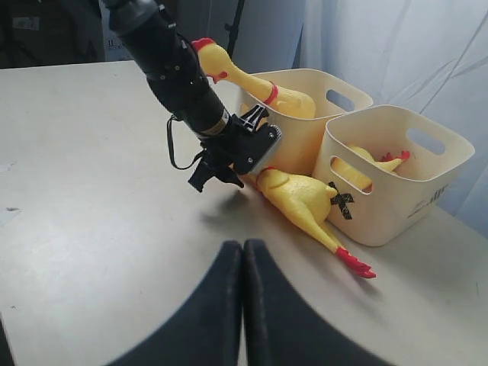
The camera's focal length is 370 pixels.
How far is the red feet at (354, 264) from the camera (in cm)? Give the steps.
True size: about 6.4 cm
Opposite edges: (336, 251), (374, 278)
Size in pixels = sqrt((374 - 336)^2 + (278 - 251)^2) = 47 px
Depth = focal length * true size / size in pixels = 370 * 6.4 / 47 = 50.4 cm
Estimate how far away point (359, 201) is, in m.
0.55
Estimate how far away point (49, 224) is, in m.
0.51
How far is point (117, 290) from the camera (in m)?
0.45
